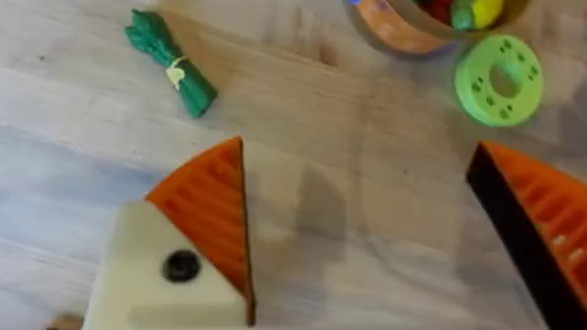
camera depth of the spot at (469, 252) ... 49 cm.
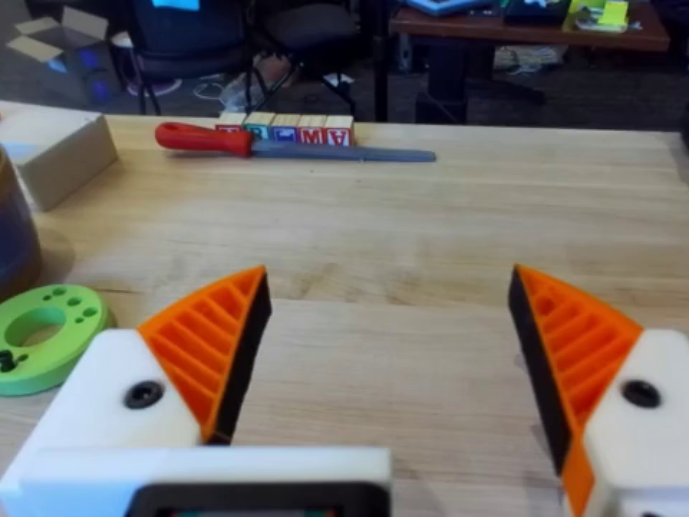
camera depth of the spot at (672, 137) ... 59 cm.
